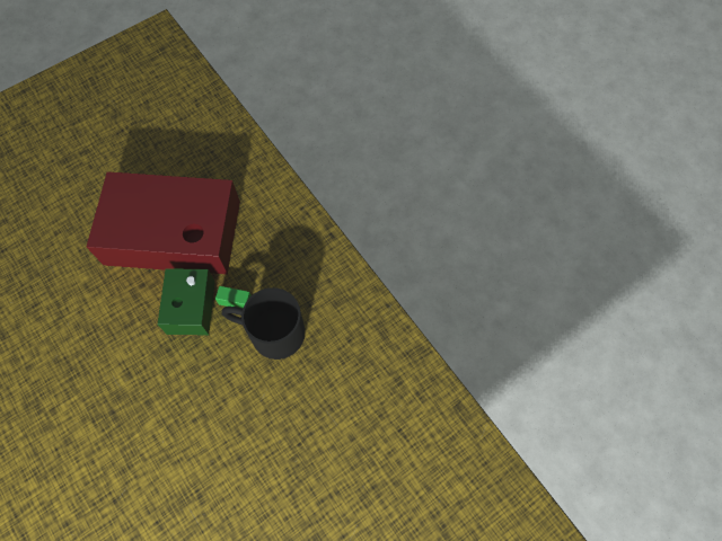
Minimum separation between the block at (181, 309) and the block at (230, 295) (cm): 1.0 cm
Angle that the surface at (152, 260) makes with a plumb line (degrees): 0 degrees
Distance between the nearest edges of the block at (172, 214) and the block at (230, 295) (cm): 2.9 cm
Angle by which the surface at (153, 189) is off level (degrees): 0 degrees
